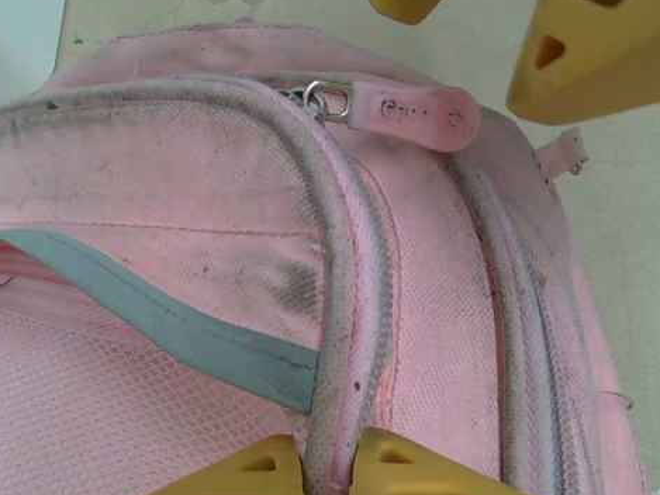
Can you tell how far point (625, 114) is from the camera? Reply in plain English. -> In this image, the depth of point (625, 114) is roughly 9.0 inches.
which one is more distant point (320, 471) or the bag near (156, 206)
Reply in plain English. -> Checking point (320, 471) against the bag near (156, 206), the farther from the camera turns out to be the bag near (156, 206).
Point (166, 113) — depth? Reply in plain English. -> Measured from the camera, point (166, 113) is 4.6 inches away.
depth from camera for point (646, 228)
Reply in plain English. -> Relative to the camera, point (646, 228) sits at a depth of 8.2 inches.
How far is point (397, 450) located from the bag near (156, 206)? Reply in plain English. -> Going straight from point (397, 450) to the bag near (156, 206) covers 2.9 inches.
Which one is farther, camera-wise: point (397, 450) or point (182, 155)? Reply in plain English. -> From the camera's viewpoint, the farther of point (397, 450) and point (182, 155) is point (182, 155).
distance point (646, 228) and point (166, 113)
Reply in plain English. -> The distance of point (646, 228) from point (166, 113) is about 7.1 inches.
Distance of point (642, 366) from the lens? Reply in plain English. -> The z-distance from the camera to point (642, 366) is 7.4 inches.
